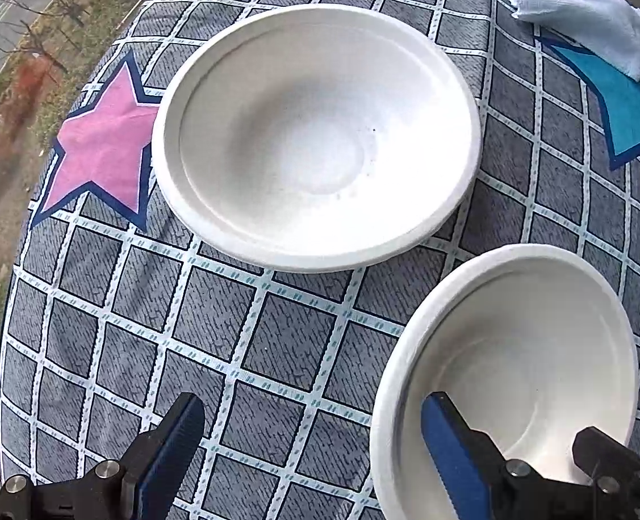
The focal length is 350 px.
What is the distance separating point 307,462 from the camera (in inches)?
6.14

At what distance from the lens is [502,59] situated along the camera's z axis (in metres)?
0.19

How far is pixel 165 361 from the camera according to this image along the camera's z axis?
168mm

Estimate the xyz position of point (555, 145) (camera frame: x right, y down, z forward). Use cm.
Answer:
(15.2, -8.0, 18.2)

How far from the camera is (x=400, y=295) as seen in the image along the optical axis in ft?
0.55

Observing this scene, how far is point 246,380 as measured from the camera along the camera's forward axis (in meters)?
0.16

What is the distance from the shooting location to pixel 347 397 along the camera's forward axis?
0.532 feet

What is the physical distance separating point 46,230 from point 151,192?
0.08 m

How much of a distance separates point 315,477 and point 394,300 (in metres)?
0.10

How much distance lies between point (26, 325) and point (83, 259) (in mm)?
66

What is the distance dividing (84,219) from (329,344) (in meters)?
0.16

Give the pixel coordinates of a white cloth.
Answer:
[598, 24]

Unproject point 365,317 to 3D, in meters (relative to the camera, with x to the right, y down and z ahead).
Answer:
(0.022, 0.028, 0.169)

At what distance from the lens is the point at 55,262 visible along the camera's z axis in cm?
17.4

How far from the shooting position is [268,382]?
164 millimetres
